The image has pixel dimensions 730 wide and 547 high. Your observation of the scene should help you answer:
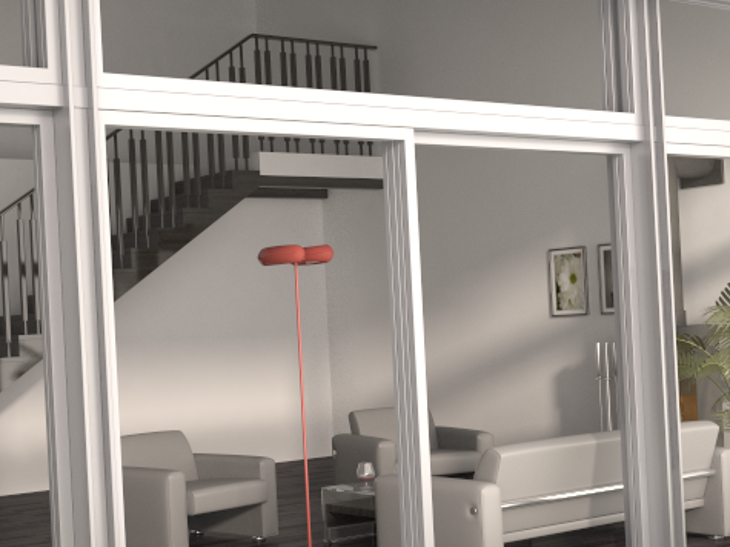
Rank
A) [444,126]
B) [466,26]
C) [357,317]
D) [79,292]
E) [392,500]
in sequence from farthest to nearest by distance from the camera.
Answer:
[357,317], [466,26], [392,500], [444,126], [79,292]

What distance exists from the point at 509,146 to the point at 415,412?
1399 mm

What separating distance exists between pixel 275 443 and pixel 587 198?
4203mm

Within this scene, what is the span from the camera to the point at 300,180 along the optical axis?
12894mm

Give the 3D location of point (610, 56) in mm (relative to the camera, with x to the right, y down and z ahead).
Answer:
(1241, -1102, 7110)

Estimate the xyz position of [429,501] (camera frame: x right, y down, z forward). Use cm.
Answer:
(28, 100, 597)

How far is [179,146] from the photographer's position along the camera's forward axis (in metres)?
14.4

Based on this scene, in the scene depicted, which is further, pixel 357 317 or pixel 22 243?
pixel 357 317

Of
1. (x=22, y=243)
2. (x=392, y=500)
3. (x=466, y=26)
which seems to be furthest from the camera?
(x=466, y=26)

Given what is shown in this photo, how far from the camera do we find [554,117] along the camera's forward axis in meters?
6.61

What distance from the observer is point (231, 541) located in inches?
344

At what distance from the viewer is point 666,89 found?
36.0 feet

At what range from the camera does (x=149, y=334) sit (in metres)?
12.9

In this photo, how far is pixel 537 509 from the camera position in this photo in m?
7.23

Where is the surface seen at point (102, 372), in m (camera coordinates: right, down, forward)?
(-0.97, 0.36, 4.94)

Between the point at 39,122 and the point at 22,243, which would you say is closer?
the point at 39,122

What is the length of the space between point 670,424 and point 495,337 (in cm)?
539

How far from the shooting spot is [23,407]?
471 inches

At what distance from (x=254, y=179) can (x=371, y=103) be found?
22.2 ft

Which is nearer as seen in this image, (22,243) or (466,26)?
(22,243)

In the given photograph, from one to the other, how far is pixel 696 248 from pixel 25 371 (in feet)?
17.8

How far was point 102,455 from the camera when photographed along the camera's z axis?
4.94 m

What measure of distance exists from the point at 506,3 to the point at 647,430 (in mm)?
6125
